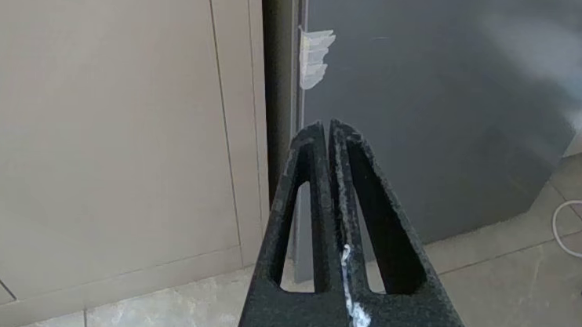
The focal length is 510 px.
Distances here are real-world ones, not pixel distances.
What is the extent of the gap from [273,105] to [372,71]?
0.196m

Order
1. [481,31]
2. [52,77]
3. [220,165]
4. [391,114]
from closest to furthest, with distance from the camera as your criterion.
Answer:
[52,77] → [481,31] → [391,114] → [220,165]

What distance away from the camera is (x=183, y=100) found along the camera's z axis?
749 mm

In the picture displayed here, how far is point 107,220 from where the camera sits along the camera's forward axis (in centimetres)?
88.9

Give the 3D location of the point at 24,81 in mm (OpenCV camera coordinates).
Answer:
(-338, -104, 632)

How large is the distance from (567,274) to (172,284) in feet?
2.953

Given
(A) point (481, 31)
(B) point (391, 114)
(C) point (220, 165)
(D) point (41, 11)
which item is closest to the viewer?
(D) point (41, 11)

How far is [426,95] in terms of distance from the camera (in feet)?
2.583

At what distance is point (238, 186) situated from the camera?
37.35 inches

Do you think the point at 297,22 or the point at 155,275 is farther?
the point at 155,275

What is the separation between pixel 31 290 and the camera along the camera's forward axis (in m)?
0.972

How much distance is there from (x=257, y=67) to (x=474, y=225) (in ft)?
2.404

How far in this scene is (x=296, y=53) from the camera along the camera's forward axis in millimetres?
666

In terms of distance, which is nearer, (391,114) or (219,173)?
(391,114)

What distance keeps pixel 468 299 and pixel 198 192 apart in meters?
0.651

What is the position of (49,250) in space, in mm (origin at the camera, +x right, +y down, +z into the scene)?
(-433, 156, 896)

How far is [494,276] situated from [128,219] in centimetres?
81.7

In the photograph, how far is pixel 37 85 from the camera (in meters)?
0.642

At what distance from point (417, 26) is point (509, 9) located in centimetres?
14.5

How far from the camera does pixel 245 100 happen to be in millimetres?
795

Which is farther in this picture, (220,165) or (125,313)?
(125,313)

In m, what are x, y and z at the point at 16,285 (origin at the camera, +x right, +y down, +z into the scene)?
(-0.517, 0.231, 0.942)

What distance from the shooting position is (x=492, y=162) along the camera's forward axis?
101.7 centimetres
